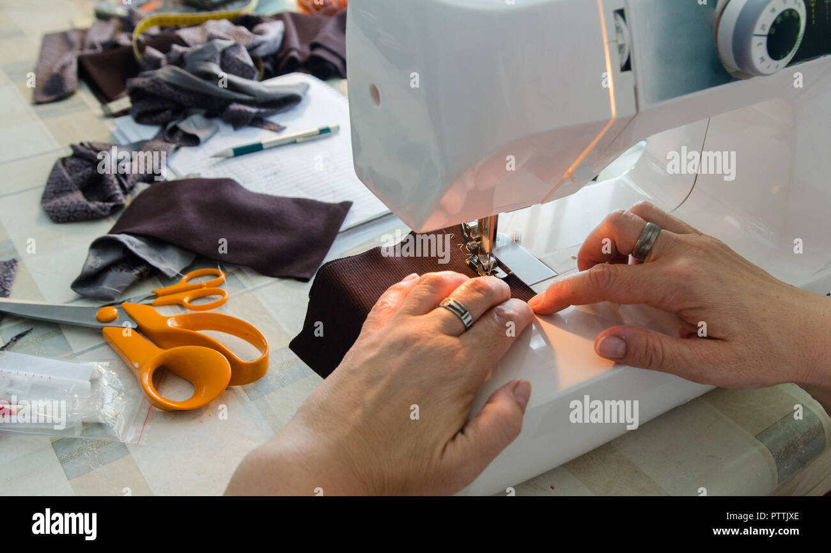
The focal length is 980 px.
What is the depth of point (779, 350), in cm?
60.5
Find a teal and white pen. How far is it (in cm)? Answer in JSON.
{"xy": [277, 141], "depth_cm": 96.5}
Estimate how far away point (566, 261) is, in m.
0.686
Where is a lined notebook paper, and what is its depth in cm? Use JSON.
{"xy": [287, 160], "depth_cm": 94.7}
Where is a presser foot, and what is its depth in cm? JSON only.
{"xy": [482, 246], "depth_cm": 66.5}
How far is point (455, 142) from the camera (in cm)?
55.5
